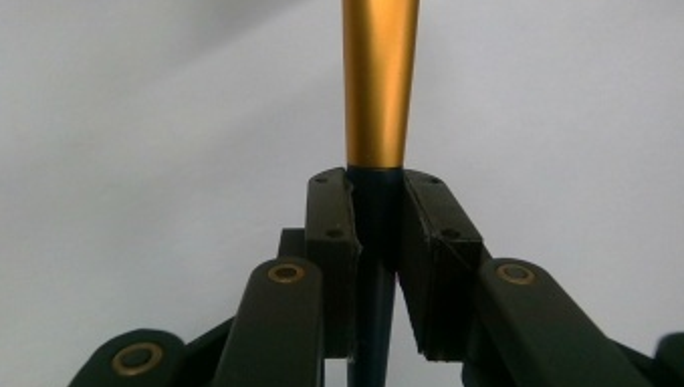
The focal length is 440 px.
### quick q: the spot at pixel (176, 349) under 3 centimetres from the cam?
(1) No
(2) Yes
1

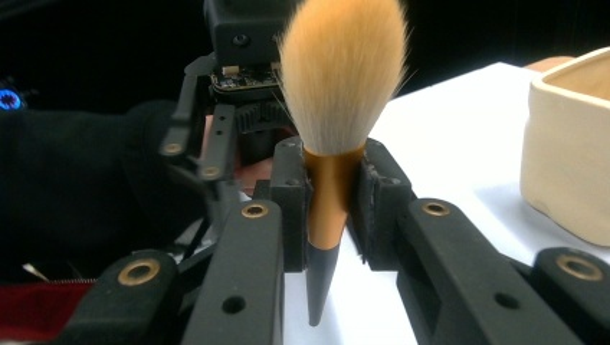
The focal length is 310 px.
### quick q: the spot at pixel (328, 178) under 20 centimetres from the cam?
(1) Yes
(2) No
1

